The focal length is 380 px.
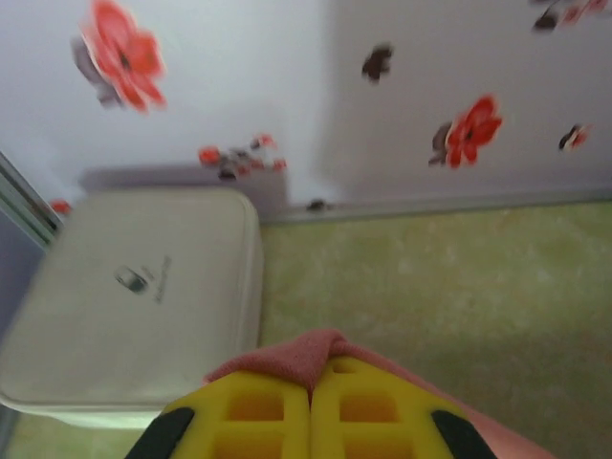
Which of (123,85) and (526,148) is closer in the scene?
(123,85)

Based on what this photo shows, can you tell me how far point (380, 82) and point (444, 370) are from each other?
33.6 centimetres

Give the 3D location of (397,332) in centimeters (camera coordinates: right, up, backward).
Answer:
(11.1, -12.5, -45.5)

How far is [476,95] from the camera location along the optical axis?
44.7cm

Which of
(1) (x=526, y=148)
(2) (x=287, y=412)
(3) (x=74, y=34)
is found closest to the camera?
(2) (x=287, y=412)

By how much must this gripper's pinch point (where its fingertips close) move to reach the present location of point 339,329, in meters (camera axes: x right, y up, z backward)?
(0.040, -0.092, -0.362)

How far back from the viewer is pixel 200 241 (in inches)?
16.60

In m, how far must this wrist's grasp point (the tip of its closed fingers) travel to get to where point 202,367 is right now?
0.281

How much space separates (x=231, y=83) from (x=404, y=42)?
7.44 inches

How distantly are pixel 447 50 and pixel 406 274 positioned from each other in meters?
0.273

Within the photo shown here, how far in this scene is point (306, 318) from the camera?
46.5cm

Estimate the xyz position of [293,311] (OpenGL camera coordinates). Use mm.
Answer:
(-16, -103, -471)

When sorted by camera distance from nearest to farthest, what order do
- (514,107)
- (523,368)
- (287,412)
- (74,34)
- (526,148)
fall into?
1. (287,412)
2. (74,34)
3. (523,368)
4. (514,107)
5. (526,148)

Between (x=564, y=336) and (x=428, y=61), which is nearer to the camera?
(x=428, y=61)

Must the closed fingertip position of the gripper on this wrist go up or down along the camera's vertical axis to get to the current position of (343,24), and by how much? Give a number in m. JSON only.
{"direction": "up", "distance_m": 0.233}

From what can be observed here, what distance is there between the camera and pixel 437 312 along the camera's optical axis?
470 millimetres

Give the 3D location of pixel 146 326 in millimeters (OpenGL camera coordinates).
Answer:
(-156, -95, -366)

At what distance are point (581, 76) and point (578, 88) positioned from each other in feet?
0.054

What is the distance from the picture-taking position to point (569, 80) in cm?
44.3

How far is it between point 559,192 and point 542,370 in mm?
300

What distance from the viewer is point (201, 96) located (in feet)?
1.373

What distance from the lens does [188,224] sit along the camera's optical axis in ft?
1.427

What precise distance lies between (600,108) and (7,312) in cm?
81.3

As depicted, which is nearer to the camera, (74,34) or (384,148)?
(74,34)

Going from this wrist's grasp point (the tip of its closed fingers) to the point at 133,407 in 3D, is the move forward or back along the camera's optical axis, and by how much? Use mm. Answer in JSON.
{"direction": "forward", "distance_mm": 228}

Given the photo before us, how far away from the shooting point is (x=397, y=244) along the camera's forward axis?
530 millimetres

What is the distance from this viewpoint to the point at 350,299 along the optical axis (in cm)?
48.1
